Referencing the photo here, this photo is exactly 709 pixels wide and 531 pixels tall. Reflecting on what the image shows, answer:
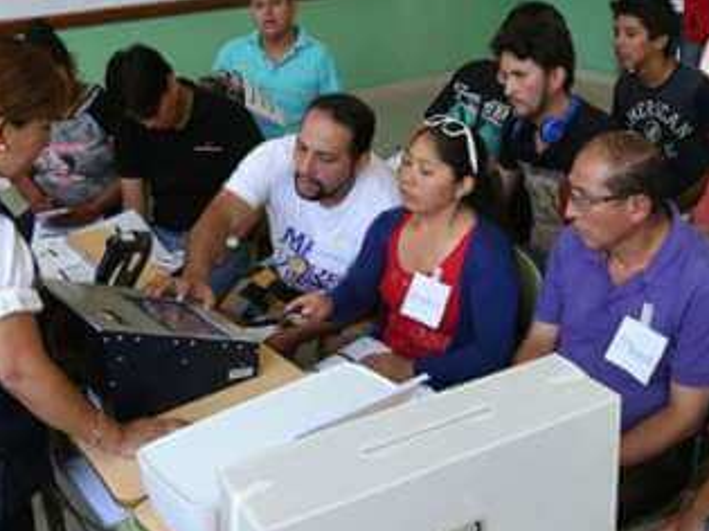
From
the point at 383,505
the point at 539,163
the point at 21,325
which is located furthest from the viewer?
the point at 539,163

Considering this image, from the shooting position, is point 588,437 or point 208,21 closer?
point 588,437

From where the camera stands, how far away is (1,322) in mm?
1278

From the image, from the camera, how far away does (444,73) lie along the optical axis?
6.92 meters

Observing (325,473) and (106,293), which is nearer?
(325,473)

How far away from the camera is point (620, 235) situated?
169cm

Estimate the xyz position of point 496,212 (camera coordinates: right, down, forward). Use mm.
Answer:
(360, -134, 2249)

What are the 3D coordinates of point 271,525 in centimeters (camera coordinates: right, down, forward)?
(-7, 23, 81)

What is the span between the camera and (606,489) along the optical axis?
103 centimetres

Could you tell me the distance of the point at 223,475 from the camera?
0.88 meters

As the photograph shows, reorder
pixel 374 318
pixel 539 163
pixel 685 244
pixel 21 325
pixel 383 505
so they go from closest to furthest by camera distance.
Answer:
1. pixel 383 505
2. pixel 21 325
3. pixel 685 244
4. pixel 374 318
5. pixel 539 163

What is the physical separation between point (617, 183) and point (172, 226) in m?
1.65

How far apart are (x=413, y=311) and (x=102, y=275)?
686 mm

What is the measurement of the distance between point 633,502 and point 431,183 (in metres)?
0.79

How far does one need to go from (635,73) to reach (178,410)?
80.5 inches

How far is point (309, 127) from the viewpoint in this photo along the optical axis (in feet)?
7.17

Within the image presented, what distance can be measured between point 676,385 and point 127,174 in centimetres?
185

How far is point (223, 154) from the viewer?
2.80 metres

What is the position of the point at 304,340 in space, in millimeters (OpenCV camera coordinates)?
(-117, 185, 2212)

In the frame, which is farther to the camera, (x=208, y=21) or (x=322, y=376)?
(x=208, y=21)

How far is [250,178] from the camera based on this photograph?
2.43 metres

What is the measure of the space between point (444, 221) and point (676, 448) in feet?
2.29

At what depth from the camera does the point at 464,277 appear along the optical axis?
195 centimetres
